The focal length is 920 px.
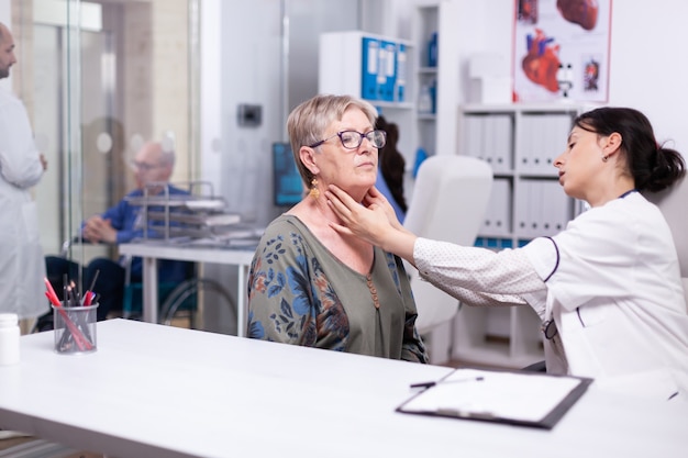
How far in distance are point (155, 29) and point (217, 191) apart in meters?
0.98

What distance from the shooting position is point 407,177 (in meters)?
5.93

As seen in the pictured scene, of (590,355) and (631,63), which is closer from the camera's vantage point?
(590,355)

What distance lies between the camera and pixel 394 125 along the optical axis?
473 cm

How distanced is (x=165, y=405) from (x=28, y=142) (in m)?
2.76

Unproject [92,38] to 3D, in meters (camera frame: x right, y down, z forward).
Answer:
(-1.19, -0.90, 4.38)

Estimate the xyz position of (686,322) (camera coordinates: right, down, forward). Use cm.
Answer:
(78, 21, 212)

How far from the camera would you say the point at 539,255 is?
6.95 ft

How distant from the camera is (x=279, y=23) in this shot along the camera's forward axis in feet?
18.5

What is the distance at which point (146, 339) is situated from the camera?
6.67ft

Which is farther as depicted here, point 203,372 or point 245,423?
point 203,372

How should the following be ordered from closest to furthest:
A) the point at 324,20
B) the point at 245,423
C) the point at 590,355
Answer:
the point at 245,423 → the point at 590,355 → the point at 324,20

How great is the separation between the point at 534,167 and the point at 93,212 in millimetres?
2512

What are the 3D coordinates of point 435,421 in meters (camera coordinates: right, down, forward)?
(0.14, 0.30, 1.42)

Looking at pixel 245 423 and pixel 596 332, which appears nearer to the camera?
pixel 245 423

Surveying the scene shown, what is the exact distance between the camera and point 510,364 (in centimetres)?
539

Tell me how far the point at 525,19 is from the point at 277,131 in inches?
73.8

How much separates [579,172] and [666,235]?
0.26m

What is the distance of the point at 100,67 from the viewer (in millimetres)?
4469

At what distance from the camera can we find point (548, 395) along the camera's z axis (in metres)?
1.52

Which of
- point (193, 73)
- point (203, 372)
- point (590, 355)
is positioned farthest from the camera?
point (193, 73)

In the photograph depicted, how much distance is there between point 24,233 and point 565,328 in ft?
8.78

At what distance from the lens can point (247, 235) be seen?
460 cm
